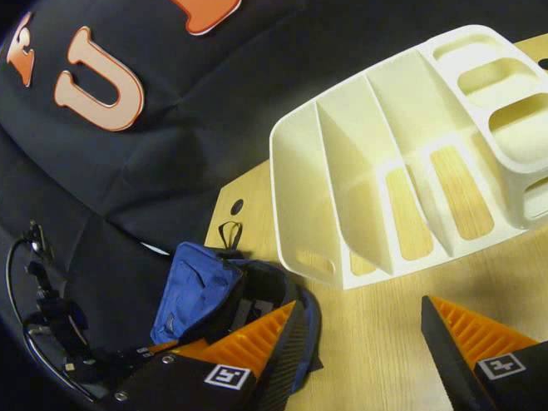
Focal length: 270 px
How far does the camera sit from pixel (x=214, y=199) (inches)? around 36.7 inches
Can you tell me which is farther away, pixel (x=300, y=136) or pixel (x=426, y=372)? pixel (x=300, y=136)
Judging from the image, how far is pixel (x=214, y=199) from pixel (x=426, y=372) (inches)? around 33.3 inches
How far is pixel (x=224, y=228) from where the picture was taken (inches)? around 29.6 inches
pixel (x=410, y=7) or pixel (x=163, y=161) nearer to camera pixel (x=410, y=7)
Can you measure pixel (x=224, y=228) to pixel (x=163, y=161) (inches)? around 11.3 inches
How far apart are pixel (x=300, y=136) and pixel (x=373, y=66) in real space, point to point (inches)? around 6.2 inches
